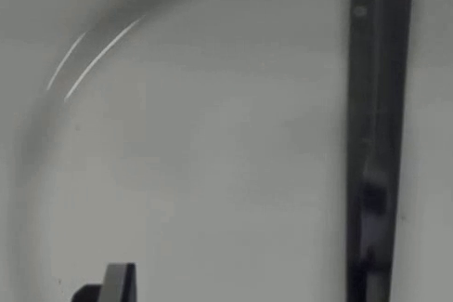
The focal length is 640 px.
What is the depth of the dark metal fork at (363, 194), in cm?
18.1
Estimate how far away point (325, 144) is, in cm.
18.7
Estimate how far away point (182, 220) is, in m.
0.195
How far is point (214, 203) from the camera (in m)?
0.193
